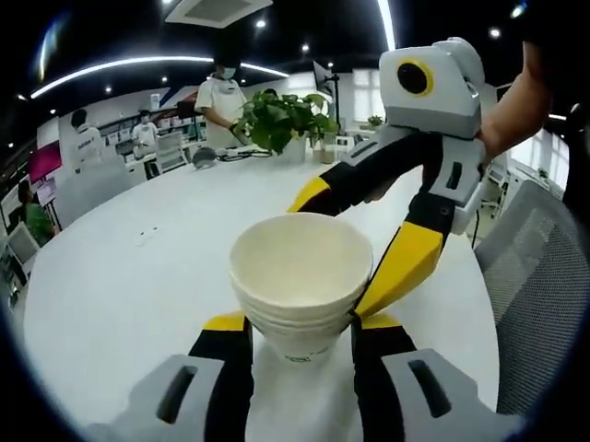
Operator: How far away from the viewer does pixel <445, 209> sit in meters?
Robot: 0.074 m
Operator: How far away from the viewer does pixel <413, 174> sit in meters?
Robot: 0.633 m
Operator: How far away from the viewer does pixel <240, 278> sit in meters?
Robot: 0.081 m
Operator: How far away from the viewer does pixel <296, 366> sit in meters?
Robot: 0.134 m
Operator: How far away from the viewer does pixel <181, 112> sit in meters?
Robot: 2.998 m
